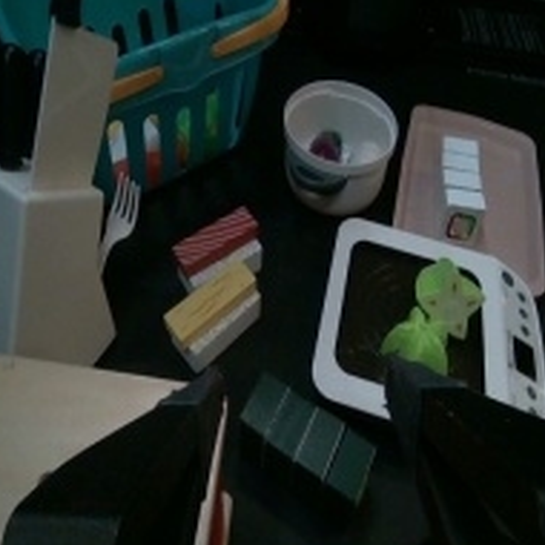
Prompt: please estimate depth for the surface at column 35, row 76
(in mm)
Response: 259 mm

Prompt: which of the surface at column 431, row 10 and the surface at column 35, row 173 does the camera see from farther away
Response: the surface at column 431, row 10

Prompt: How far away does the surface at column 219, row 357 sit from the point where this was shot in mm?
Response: 391 mm

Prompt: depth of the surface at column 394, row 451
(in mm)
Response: 346 mm

